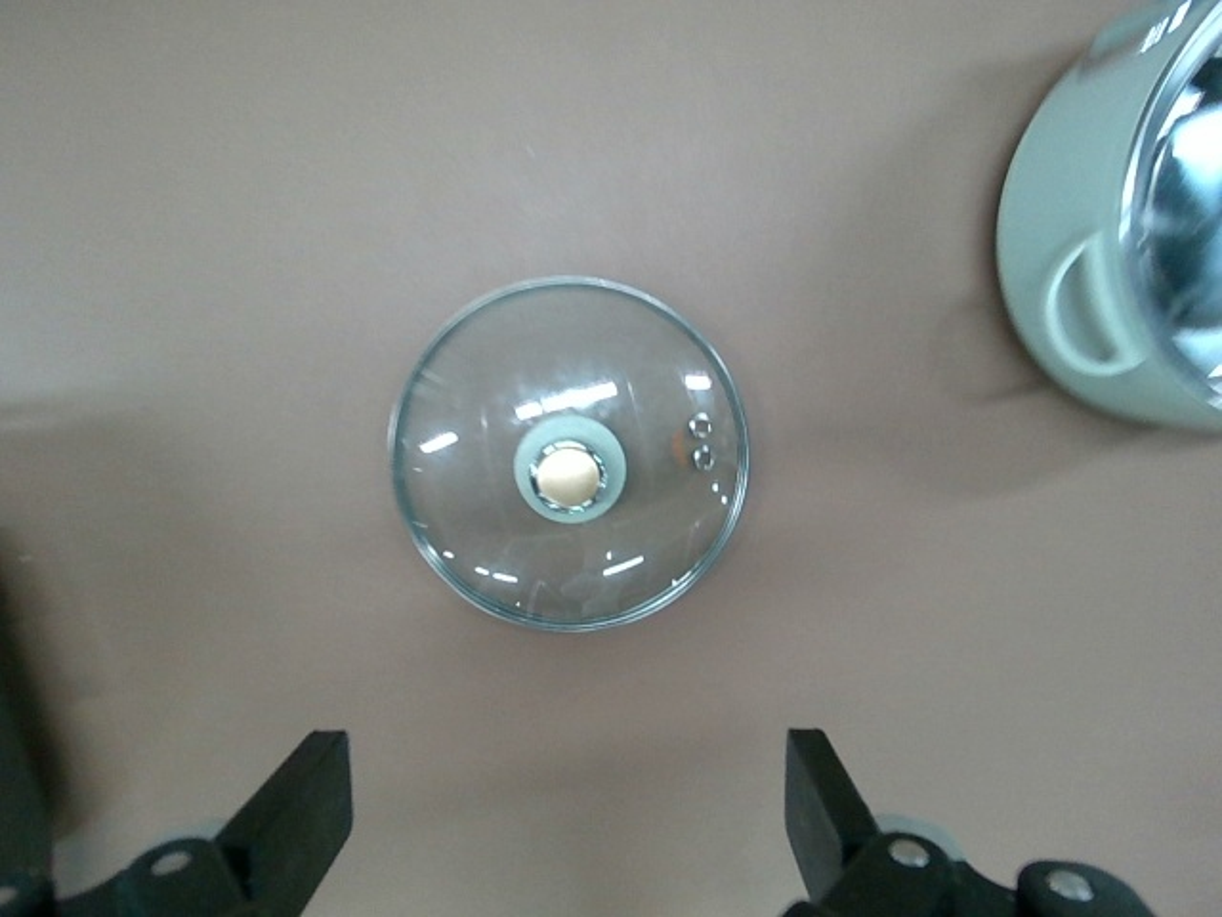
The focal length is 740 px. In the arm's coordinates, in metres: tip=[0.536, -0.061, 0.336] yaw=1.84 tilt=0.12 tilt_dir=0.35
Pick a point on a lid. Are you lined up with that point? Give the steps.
Lid: at (568, 476)
Where the gripper would land: (595, 465)
Offset right in the image ≈ -0.017 m
Offset up in the image ≈ -0.007 m
Image right, in the arm's axes = (cos(yaw), sin(yaw)) = (cos(1.84), sin(1.84)) = (-0.266, 0.964)
Image up, in the arm's axes = (-sin(yaw), cos(yaw)) = (-0.964, -0.266)
Move = offset right * image right + offset up * image up = -0.017 * (-0.266, 0.964) + (-0.007) * (-0.964, -0.266) = (0.011, -0.015) m
Target = tip + move = (0.536, -0.061) + (0.011, -0.015) = (0.547, -0.076) m
Length of the move = sqrt(0.011^2 + (-0.015)^2) = 0.019 m
Lined up (within 0.02 m)? 0.019 < 0.02, so yes
